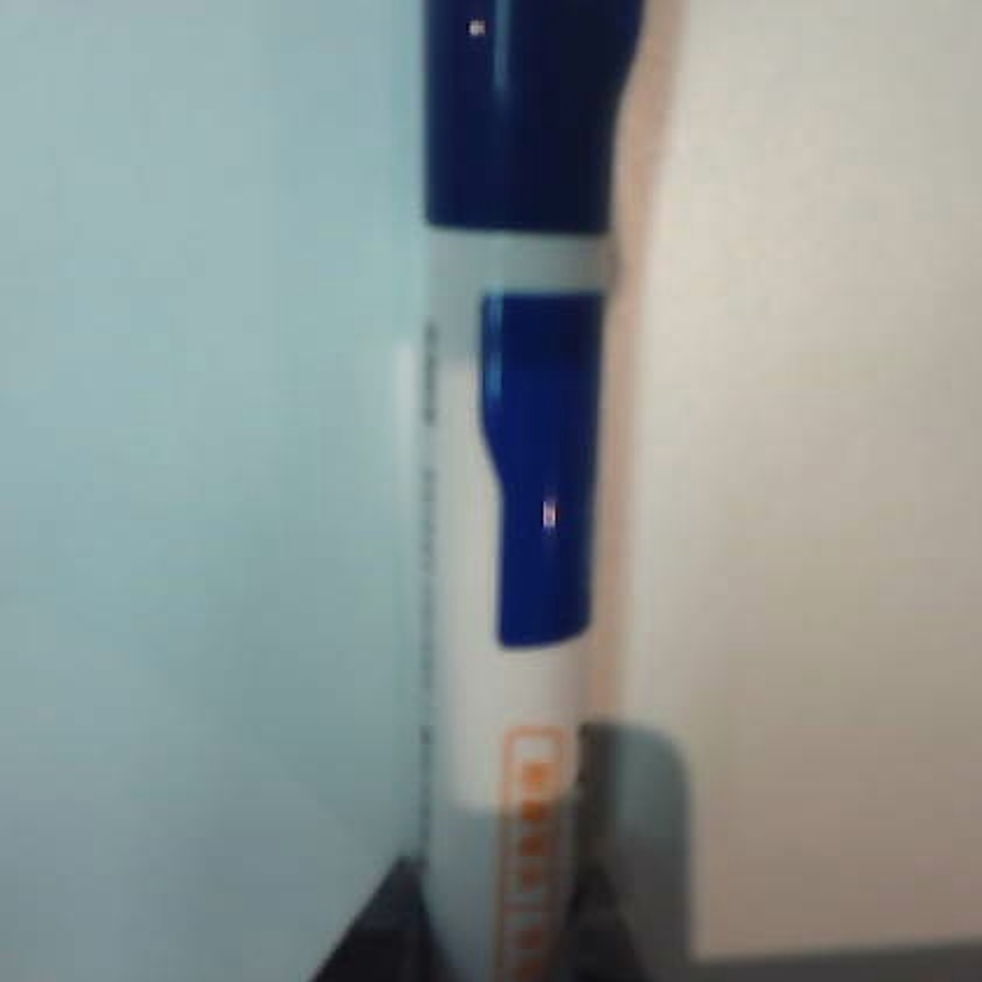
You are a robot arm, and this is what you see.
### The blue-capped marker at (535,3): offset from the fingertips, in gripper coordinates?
0.2 in right, 2.9 in up, 0.6 in forward

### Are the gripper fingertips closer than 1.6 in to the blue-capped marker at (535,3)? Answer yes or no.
No

